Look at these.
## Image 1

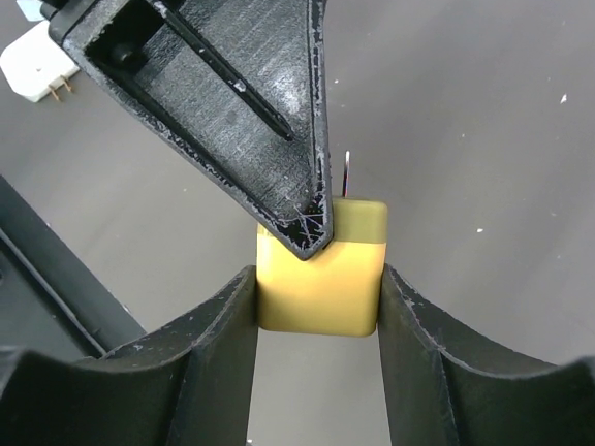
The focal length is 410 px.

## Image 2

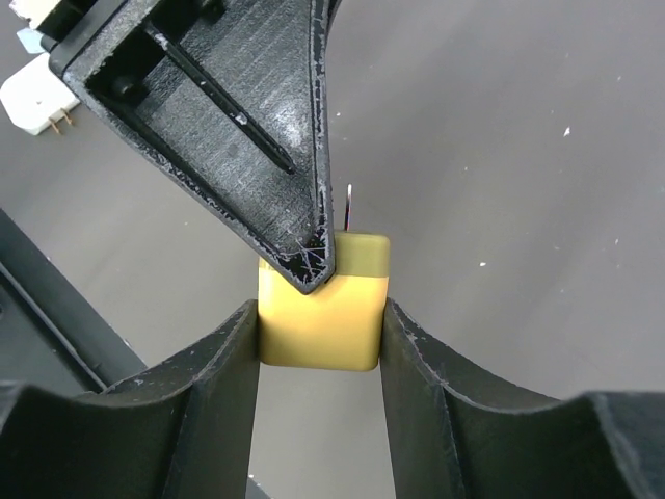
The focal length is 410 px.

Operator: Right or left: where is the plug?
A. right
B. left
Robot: B. left
